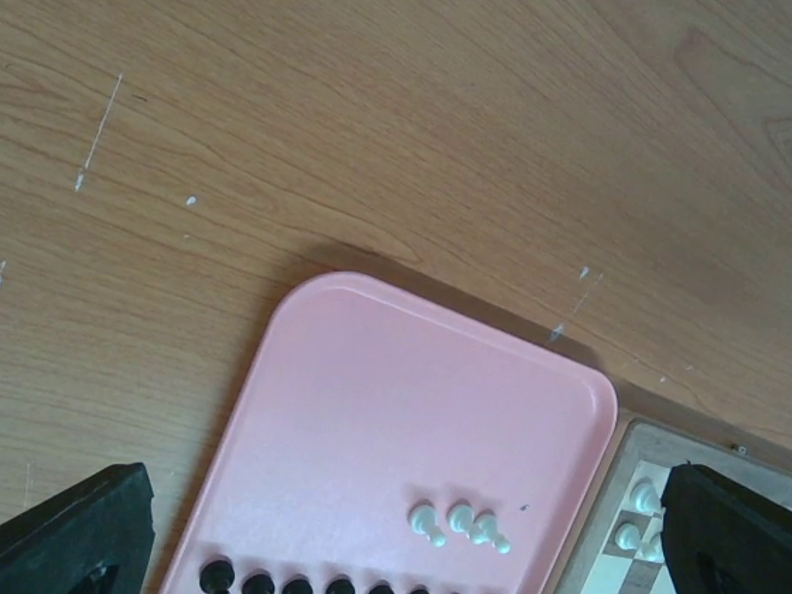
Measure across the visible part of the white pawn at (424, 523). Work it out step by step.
True size ≈ 2.1 cm
Edge pixels: (418, 507), (434, 546)
Size in pixels = √((434 − 418)² + (546 − 507)²) = 42 px
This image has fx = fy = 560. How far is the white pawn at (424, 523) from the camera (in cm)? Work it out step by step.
Depth = focal length × true size ÷ size in pixels = 560 × 2.1 ÷ 42 = 28.0 cm
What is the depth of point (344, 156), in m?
0.25
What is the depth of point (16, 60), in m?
0.19
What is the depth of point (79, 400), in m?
0.22
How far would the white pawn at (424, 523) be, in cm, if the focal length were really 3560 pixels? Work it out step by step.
Depth = focal length × true size ÷ size in pixels = 3560 × 2.1 ÷ 42 = 178.0 cm
